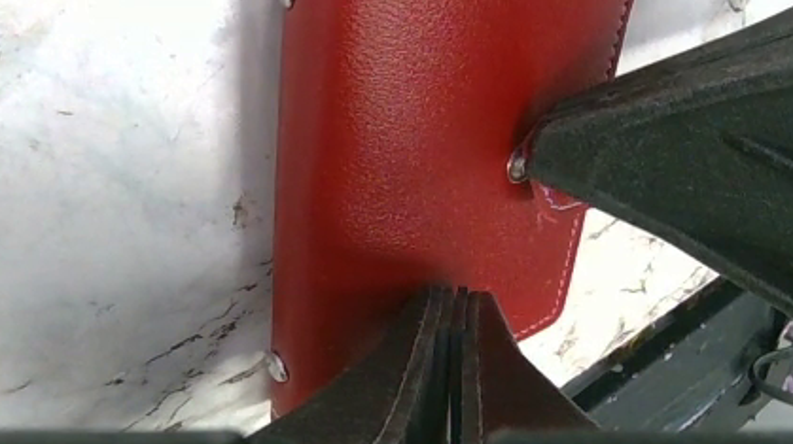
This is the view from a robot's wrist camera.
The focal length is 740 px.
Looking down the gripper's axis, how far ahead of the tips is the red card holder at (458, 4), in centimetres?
~1.8 cm

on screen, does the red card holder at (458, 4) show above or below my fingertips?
above

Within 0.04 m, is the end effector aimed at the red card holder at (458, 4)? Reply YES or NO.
NO

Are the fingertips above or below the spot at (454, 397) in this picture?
above

